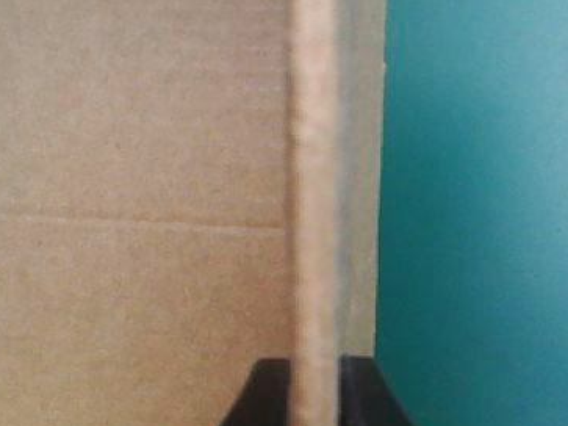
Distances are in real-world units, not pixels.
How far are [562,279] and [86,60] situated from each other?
17.2cm

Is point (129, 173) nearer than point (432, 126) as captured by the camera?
Yes

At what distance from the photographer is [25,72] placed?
18.8 centimetres

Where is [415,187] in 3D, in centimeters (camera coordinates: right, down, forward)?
(4.9, -1.0, 28.4)

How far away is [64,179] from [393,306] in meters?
0.14

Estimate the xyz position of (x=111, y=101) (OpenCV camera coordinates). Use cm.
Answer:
(-4.1, -2.7, 18.6)

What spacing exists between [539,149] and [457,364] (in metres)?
0.08

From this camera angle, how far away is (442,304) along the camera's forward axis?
0.904ft

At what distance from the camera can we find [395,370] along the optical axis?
0.914 feet

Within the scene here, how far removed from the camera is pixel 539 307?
10.41 inches

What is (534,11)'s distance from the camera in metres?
0.28

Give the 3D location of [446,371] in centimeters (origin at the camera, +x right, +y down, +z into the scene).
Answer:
(5.8, 5.6, 27.2)

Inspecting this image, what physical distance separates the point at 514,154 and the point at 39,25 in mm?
167

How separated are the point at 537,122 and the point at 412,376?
10.1 cm

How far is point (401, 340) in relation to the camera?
0.28 meters

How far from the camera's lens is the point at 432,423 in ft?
0.89

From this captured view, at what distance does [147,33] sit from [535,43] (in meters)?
0.15

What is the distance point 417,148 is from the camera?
0.28 m

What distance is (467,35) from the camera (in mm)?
284
